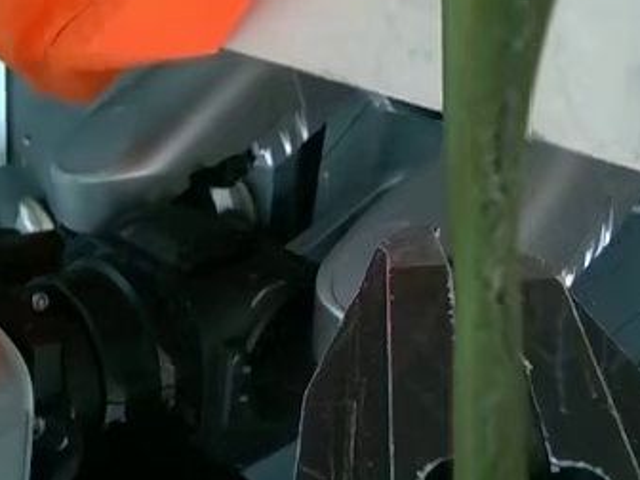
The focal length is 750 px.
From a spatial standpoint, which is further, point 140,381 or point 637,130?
point 140,381

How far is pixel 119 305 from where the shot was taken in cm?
32.1

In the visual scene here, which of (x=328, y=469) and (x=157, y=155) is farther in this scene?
(x=157, y=155)

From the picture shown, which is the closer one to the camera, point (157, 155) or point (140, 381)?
point (140, 381)

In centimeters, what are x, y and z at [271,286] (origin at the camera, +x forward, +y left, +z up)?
(34.3, 2.1, -2.0)

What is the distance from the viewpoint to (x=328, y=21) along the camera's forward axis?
0.205 m

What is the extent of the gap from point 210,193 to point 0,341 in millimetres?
218

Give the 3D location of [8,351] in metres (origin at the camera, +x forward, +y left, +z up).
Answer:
(0.248, 0.097, -0.035)

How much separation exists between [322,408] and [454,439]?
1.2 centimetres

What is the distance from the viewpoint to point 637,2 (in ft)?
0.498

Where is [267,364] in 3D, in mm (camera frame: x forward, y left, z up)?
(337, 22, -54)

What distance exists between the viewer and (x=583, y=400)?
0.062 metres

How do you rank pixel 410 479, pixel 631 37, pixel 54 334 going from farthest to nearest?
pixel 54 334 → pixel 631 37 → pixel 410 479

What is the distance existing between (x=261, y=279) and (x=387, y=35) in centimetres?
17.6

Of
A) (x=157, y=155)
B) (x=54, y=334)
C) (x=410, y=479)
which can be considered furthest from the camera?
(x=157, y=155)

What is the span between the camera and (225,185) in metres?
0.463

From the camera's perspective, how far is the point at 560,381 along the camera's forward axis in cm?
6.4

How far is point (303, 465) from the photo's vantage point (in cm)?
6.2

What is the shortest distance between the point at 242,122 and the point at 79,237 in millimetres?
130

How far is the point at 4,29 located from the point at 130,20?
2.24 inches

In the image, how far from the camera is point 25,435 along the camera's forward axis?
0.247 metres

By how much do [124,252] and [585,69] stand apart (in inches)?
9.72

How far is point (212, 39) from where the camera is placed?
224mm
